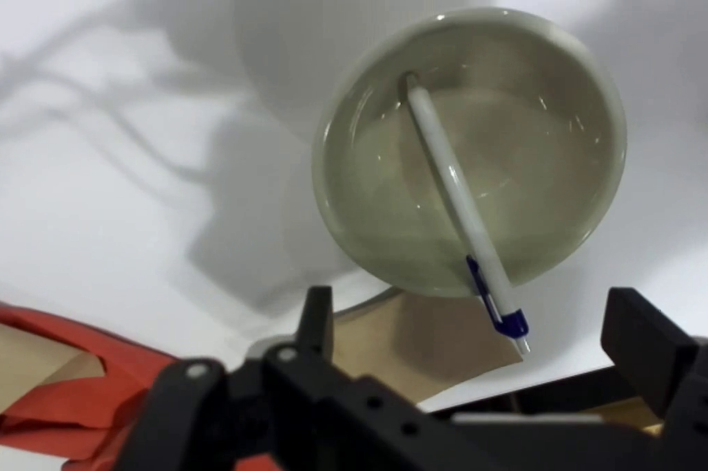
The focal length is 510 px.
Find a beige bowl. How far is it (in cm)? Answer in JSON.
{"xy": [524, 93], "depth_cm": 24.2}
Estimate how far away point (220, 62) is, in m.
0.259
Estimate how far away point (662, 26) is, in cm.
24.3
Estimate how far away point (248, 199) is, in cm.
30.2
